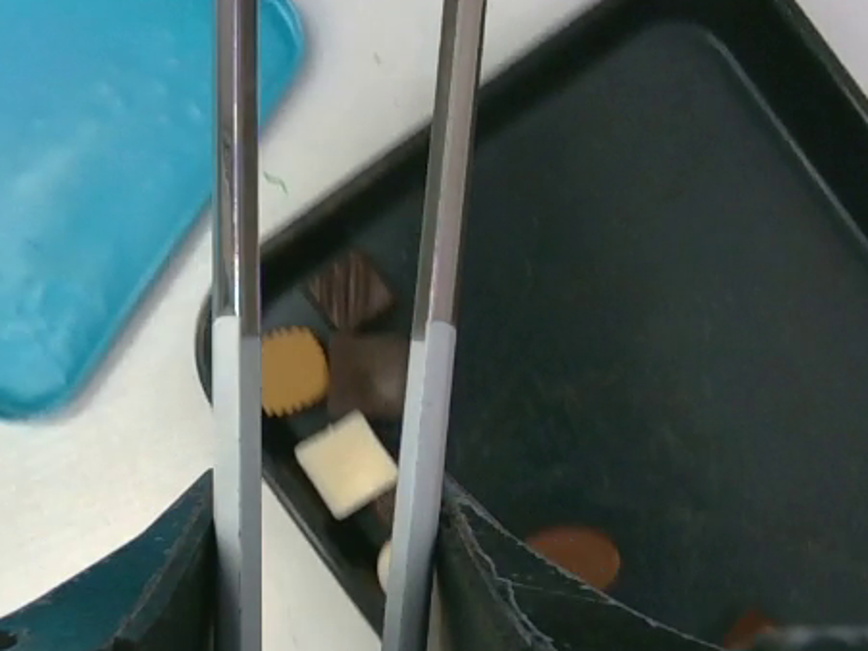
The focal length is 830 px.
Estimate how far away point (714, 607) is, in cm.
30.0
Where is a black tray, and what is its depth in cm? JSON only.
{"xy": [766, 391], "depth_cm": 30.1}
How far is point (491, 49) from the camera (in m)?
0.30
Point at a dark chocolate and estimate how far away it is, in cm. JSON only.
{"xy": [347, 289], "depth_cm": 28.9}
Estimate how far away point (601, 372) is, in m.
0.30
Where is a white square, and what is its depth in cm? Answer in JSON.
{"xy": [347, 463], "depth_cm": 28.6}
